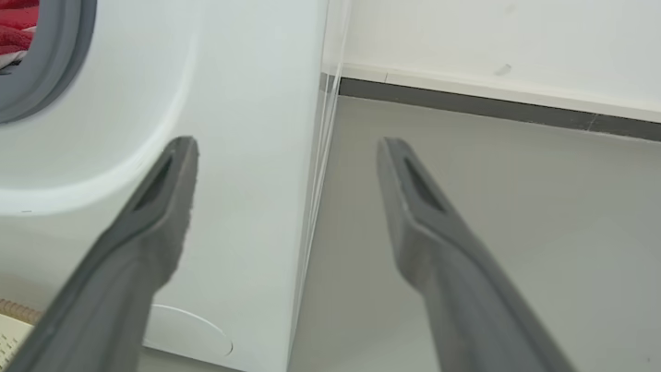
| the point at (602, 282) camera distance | 27.0 in |
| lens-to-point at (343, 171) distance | 31.3 in |
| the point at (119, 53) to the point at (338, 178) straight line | 21.4 in |
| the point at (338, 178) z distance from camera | 30.7 in |
